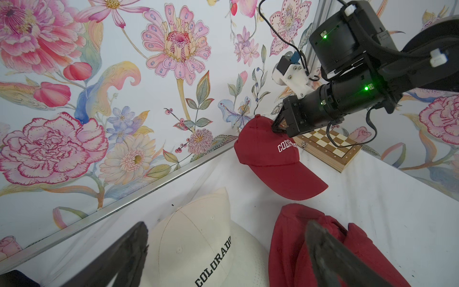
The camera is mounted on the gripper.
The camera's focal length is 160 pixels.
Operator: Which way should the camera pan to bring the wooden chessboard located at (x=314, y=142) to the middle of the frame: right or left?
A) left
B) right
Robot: B
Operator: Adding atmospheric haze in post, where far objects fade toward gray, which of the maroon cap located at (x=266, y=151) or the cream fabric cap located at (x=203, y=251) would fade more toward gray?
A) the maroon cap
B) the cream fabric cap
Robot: A
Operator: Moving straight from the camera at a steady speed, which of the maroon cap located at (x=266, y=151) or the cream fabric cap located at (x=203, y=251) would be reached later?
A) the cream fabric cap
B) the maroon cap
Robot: B
